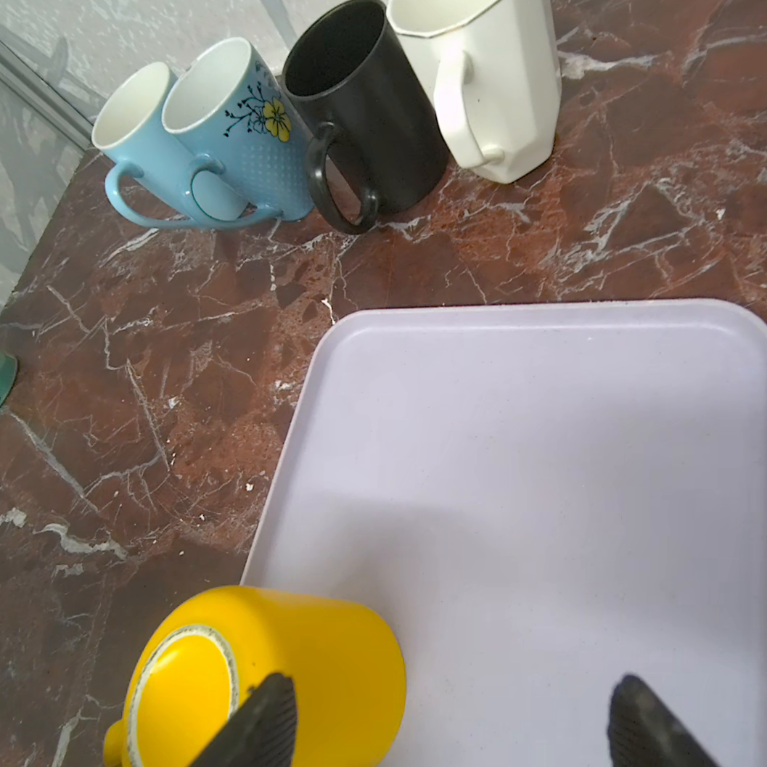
1. If objects were handed over in order from the top of the image to the bottom, which of the white mug at (474, 27) or the yellow mug at (238, 635) would be handed over last?
the yellow mug
2. Would nudging the black mug at (354, 91) a little to the left in the camera's view make the gap between the black mug at (354, 91) and the gripper smaller or larger?
larger
3. Reading the objects left to right like words in a sentence, does the yellow mug at (238, 635) come before or after the black mug at (354, 91)?
before
4. If this photo were flipped upside down, would the yellow mug at (238, 635) appear below the black mug at (354, 91)?
no
5. If you walked around to the far side and faced the camera, would the yellow mug at (238, 635) be on your right or left relative to the white mug at (474, 27)?
right
